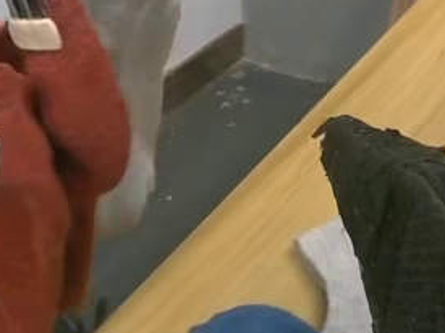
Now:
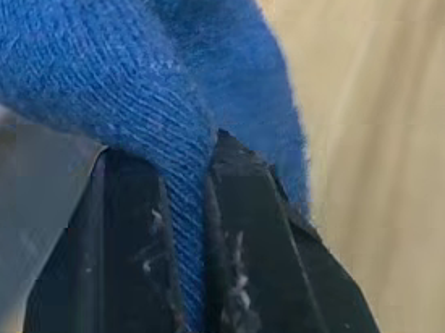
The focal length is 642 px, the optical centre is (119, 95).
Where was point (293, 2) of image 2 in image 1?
out of view
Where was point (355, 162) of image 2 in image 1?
out of view
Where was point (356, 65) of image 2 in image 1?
out of view
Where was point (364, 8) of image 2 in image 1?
out of view
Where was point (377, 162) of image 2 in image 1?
out of view
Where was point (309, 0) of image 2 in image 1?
out of view
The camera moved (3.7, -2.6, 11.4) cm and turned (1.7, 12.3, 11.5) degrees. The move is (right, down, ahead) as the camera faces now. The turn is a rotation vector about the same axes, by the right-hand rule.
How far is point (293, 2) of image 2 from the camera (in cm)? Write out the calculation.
Match in image 1: out of view, so can't triangulate
Depth ~ 40.9 cm
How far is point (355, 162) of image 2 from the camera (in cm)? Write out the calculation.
Match in image 1: out of view, so can't triangulate
Depth ~ 31.5 cm
